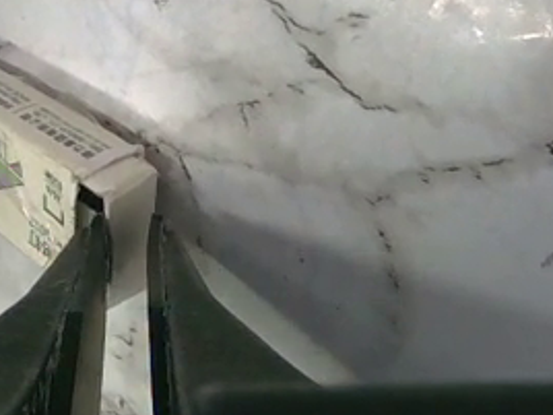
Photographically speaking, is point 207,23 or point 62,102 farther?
point 62,102

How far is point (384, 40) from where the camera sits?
0.118 meters

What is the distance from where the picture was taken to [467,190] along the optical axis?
0.119 meters

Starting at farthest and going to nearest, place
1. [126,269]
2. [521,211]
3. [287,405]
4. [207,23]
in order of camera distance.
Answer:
[126,269]
[207,23]
[521,211]
[287,405]

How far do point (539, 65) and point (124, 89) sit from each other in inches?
3.13

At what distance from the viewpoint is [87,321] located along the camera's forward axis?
0.116m

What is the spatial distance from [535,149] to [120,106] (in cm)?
8.0

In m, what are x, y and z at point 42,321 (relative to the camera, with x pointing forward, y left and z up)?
(0.098, 0.029, -0.014)

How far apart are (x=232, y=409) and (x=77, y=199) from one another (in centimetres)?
11.8

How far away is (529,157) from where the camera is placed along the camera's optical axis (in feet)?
0.366

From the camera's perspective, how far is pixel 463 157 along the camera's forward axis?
0.117 m

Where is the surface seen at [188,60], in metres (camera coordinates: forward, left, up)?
(0.142, 0.016, 0.026)

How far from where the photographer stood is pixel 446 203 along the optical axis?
122 millimetres

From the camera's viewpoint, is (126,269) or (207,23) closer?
(207,23)

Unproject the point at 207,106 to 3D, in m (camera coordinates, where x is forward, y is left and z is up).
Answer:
(0.143, 0.012, 0.018)

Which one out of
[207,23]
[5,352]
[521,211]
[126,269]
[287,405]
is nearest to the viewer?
[287,405]

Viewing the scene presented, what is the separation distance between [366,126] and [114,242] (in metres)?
0.054

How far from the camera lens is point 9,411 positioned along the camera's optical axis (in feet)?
0.228

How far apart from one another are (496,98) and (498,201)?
0.015 meters

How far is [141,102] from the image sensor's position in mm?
153

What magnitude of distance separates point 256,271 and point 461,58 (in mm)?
57

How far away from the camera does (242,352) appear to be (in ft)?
0.299
